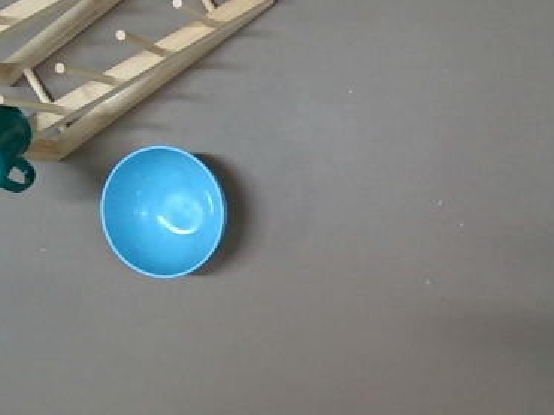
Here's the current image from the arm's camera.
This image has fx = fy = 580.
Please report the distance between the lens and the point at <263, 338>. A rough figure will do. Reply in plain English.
Depth: 25 in.
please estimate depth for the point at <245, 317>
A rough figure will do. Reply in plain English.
26 in.
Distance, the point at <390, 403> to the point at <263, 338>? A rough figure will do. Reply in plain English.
About 6 in.
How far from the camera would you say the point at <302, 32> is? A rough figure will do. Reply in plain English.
Roughly 25 in.
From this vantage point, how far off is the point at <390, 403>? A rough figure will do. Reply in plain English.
Its depth is about 24 in.
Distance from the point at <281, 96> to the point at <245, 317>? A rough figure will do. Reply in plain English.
10 in or so.
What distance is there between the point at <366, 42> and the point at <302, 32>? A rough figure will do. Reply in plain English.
Best guess: 3 in.
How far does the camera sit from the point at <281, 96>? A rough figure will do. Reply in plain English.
I'd say 25 in.
